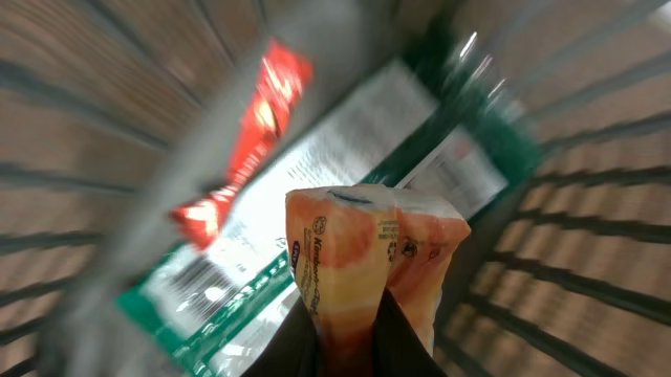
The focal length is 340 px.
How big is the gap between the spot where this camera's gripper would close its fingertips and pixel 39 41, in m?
0.129

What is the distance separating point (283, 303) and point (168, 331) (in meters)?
0.083

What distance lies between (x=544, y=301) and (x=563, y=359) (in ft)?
0.117

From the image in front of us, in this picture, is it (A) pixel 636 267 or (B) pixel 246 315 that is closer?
(A) pixel 636 267

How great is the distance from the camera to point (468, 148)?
0.860ft

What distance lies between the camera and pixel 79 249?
0.207m

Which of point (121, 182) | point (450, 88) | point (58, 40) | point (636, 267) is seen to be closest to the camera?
point (58, 40)

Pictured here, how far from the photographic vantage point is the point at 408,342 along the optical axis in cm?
6.3

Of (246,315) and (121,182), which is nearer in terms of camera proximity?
(121,182)

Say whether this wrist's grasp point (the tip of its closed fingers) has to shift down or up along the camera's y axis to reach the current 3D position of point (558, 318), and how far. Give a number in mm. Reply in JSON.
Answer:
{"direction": "down", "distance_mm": 39}

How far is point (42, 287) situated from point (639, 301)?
0.321 meters

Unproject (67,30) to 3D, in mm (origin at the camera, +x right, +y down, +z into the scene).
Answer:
(-94, -55, 117)

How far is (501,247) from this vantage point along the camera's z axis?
25.6 cm

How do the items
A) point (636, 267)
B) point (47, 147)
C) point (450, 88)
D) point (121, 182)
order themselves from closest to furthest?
point (47, 147), point (636, 267), point (121, 182), point (450, 88)

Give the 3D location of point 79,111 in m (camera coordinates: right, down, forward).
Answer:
(-0.110, -0.033, 0.143)

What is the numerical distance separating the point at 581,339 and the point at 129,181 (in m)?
0.267

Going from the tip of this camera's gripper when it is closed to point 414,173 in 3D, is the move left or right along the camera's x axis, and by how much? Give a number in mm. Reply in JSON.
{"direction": "right", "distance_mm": 59}

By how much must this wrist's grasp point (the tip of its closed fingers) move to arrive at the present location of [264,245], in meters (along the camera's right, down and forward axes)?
(-0.052, 0.007, 0.152)

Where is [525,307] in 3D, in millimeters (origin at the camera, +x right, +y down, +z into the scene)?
(117, 73, 210)

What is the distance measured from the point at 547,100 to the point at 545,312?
5.49 inches

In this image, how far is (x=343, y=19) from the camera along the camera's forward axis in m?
0.263

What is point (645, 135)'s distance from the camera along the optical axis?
194mm

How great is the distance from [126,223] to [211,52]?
13.3cm

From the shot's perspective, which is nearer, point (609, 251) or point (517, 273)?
point (609, 251)

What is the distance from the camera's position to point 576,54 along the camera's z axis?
19.4cm

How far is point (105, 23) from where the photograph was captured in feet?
0.418

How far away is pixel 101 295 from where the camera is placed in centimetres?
24.0
